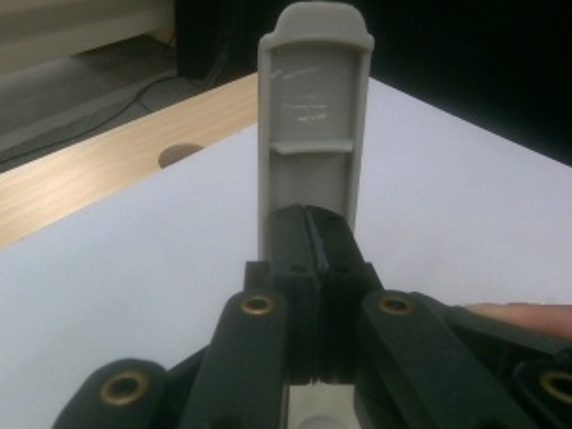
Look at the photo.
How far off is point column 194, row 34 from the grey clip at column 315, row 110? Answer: About 153.4 centimeters, straight-line.
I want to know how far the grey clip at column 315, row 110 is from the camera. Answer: It's about 13.0 centimeters away.
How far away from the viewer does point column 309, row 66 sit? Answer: It's 12.6 centimeters away.
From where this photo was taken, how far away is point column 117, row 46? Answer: Point column 117, row 46 sits about 191.7 centimeters away.
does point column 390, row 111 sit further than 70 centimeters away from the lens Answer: No
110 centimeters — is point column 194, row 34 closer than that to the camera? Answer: No
